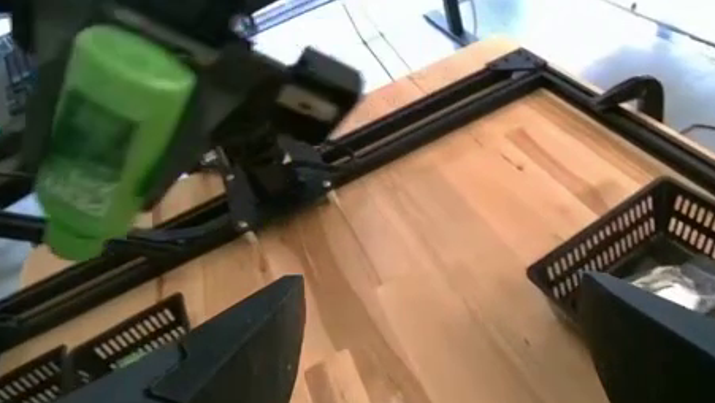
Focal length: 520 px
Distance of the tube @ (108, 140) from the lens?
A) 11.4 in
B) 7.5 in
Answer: B)
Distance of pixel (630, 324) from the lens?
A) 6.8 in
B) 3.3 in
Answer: B)
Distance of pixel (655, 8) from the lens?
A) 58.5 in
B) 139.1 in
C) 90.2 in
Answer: C)
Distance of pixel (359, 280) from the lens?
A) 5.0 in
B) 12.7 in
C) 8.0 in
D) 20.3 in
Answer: D)
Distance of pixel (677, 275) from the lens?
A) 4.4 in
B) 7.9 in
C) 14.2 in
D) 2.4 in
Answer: C)
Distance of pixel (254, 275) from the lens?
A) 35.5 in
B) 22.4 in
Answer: B)
